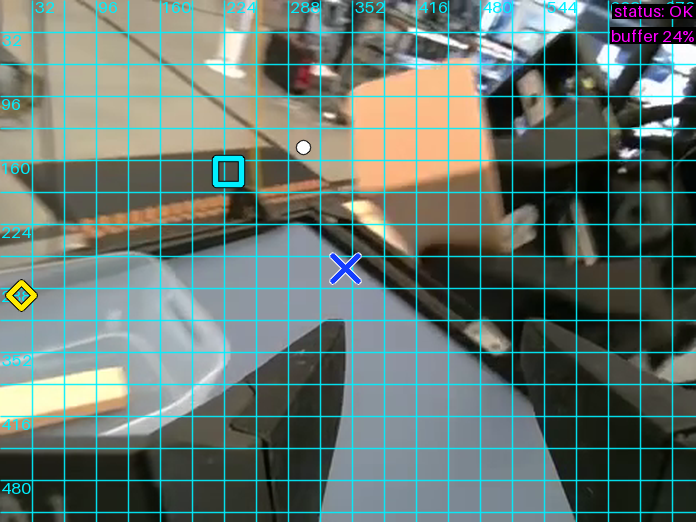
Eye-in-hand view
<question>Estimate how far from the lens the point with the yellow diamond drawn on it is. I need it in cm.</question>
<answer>about 42 centimetres</answer>
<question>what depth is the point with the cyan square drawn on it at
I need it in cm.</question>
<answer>about 252 centimetres</answer>
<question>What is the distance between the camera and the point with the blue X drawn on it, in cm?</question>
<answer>about 63 centimetres</answer>
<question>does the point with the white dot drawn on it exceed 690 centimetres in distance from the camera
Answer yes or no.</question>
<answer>no</answer>
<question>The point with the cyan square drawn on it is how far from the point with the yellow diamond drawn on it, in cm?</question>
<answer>about 219 centimetres</answer>
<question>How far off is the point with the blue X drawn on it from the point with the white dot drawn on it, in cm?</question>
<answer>about 266 centimetres</answer>
